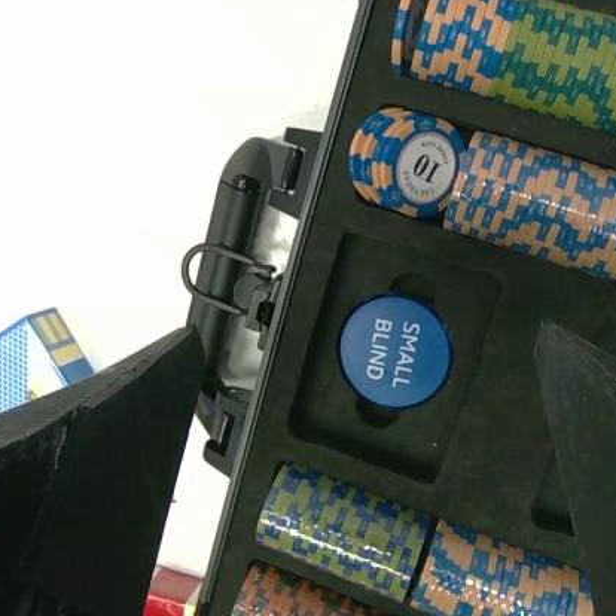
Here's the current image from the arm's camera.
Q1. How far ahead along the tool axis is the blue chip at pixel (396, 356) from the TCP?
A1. 5.2 cm

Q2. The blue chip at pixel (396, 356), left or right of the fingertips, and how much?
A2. right by 0.8 cm

